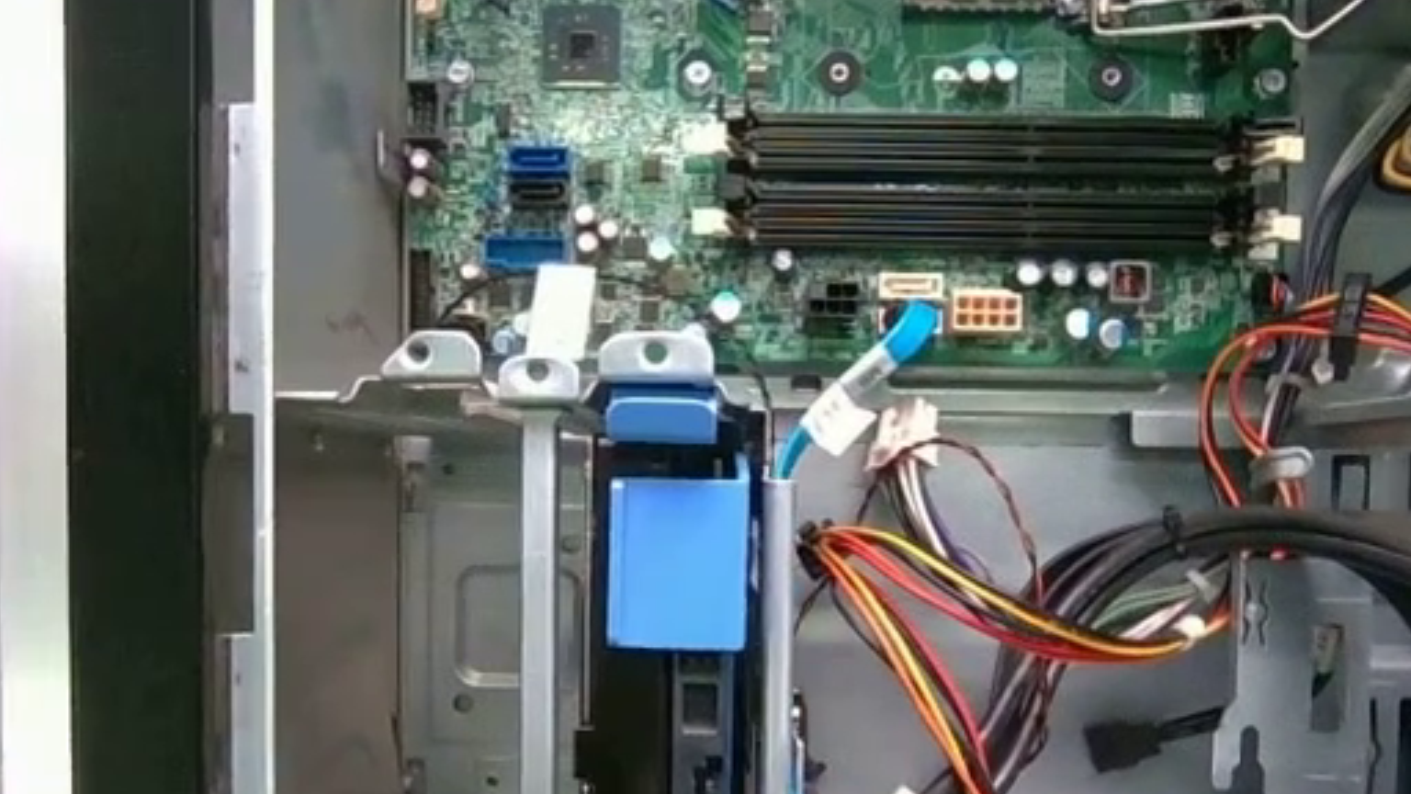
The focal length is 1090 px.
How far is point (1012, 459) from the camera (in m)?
0.31
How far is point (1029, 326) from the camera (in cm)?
30.0
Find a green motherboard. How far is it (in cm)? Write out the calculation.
Pixel: (803, 34)
Edge pixels: (412, 105), (1288, 111)
Span in pixels = sqrt((1288 - 412)^2 + (111 - 105)^2) = 876 px
Physical span ≈ 24.0 cm
Distance = focal length * physical span / span in pixels = 1090 * 24.0 / 876 = 29.9 cm
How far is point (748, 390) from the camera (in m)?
0.31
